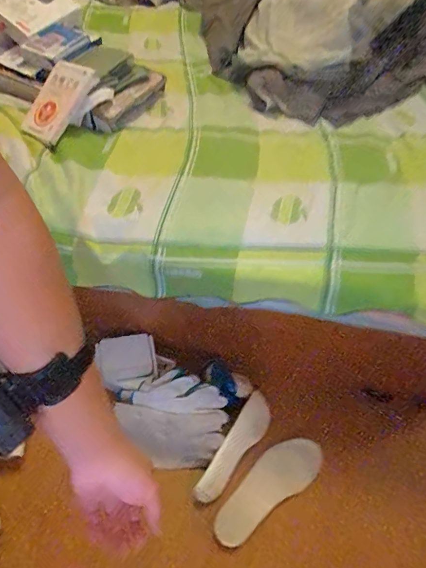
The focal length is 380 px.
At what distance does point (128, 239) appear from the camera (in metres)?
0.642

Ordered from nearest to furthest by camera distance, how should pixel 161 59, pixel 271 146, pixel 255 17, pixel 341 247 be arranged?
pixel 341 247
pixel 271 146
pixel 255 17
pixel 161 59

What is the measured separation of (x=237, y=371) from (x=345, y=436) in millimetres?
238

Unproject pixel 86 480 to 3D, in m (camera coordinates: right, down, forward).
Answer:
(-0.122, 0.187, 0.371)

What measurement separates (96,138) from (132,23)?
0.532 metres

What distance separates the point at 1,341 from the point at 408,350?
660 mm

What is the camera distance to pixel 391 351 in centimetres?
73.2

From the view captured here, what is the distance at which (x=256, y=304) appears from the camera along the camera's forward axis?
2.318 ft

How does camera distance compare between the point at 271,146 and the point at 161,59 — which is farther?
the point at 161,59

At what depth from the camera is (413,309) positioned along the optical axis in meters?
0.672

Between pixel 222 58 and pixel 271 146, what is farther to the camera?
pixel 222 58

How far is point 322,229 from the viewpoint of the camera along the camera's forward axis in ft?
2.215

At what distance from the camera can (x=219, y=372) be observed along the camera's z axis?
0.857m

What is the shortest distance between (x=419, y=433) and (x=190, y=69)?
3.017 ft

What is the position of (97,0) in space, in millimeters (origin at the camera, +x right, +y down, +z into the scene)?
(-347, -855, 1078)

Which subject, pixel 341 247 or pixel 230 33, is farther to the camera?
pixel 230 33

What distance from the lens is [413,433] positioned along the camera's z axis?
0.761 metres

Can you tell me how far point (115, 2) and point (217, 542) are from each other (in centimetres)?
138.0

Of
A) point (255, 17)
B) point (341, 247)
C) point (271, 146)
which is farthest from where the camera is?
point (255, 17)

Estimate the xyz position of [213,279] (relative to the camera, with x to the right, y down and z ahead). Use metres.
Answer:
(0.000, -0.009, 0.668)

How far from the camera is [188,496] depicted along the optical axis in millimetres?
789

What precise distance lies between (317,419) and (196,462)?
0.846 feet

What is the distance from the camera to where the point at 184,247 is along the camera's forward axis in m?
0.650
